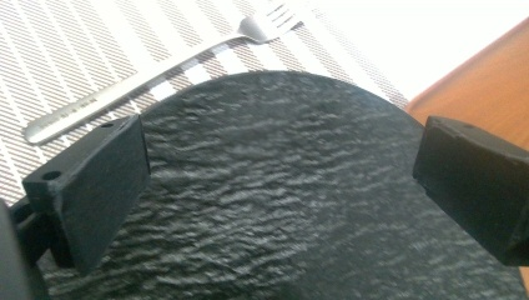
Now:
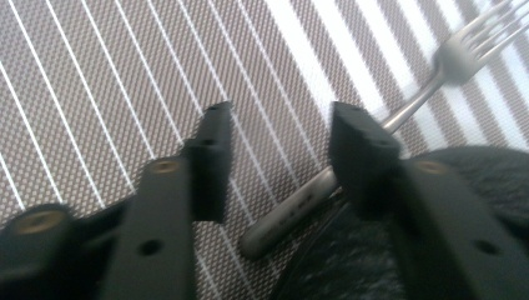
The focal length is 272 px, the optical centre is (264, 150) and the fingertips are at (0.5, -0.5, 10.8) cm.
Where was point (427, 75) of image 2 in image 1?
[229, 30]
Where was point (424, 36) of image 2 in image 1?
[230, 11]
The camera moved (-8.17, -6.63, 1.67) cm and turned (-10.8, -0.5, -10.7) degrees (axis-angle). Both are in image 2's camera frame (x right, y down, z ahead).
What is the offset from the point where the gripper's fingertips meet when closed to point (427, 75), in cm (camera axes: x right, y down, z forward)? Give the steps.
Match in image 1: (229, 30)
Lens distortion: small
With the camera's turn undone = (229, 30) rotated by (10.8, 0.5, 10.7) degrees = (258, -42)
Shift in x = 258 - 427 = -169 px
Pixels from centre = 258 - 264 = -6 px
Depth = (focal length * move right - pixels from centre * move ahead) / shift = (272 * (-8.17) - (-6) * 1.67) / (-169) = (-2222.24 - (-10.02)) / (-169) = -2212.22 / (-169) = 13.1 cm
Right of the camera = (x - centre x) * depth / focal length = (427 - 264) * 13.1 / 272 = 7.9 cm
Down from the camera = (y - centre y) * depth / focal length = (75 - 150) * 13.1 / 272 = -3.6 cm
From the fingertips = (right, down, depth) - fingertips = (7.9, -3.6, 13.1) - (0.5, -0.5, 10.8) = (7.4, -3.1, 2.3) cm
Between the fingers? no
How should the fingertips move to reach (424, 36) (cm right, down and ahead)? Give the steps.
Match in image 1: (230, 11)
Lens distortion: small
With the camera's turn undone = (230, 11) rotated by (10.8, 0.5, 10.7) degrees = (263, -66)
Shift in x = 263 - 424 = -161 px
Pixels from centre = 263 - 264 = -1 px
Depth = (focal length * move right - pixels from centre * move ahead) / shift = (272 * (-8.17) - (-1) * 1.67) / (-161) = (-2222.24 - (-1.67)) / (-161) = -2220.57 / (-161) = 13.8 cm
Right of the camera = (x - centre x) * depth / focal length = (424 - 264) * 13.8 / 272 = 8.1 cm
Down from the camera = (y - centre y) * depth / focal length = (36 - 150) * 13.8 / 272 = -5.8 cm
From the fingertips = (right, down, depth) - fingertips = (8.1, -5.8, 13.8) - (0.5, -0.5, 10.8) = (7.6, -5.3, 3.0) cm
Between the fingers? no
